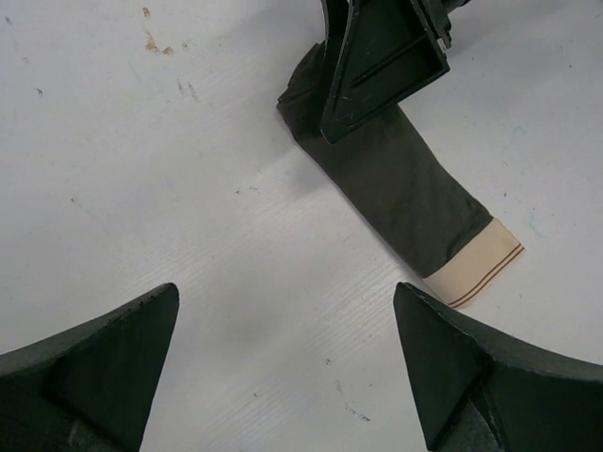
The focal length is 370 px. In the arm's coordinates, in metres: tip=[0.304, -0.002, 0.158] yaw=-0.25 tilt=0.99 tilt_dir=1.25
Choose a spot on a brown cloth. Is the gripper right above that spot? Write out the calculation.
Brown cloth: at (383, 167)
Where the gripper would land: (273, 285)
Gap right in the picture ≈ 0.087 m
Gap up in the picture ≈ 0.096 m
Picture right, in the arm's axes = (cos(yaw), sin(yaw)) = (cos(-0.25), sin(-0.25)) = (0.969, -0.247)
Picture up, in the arm's axes = (-sin(yaw), cos(yaw)) = (0.247, 0.969)
Move = gap right × picture right + gap up × picture up = 0.087 × (0.969, -0.247) + 0.096 × (0.247, 0.969) = (0.108, 0.072) m
New position = tip + move = (0.304, -0.002) + (0.108, 0.072) = (0.412, 0.070) m
Distance to move = √(0.108² + 0.072²) = 0.130 m
Lined up (within 0.02 m)? 0.130 ≥ 0.02, so no
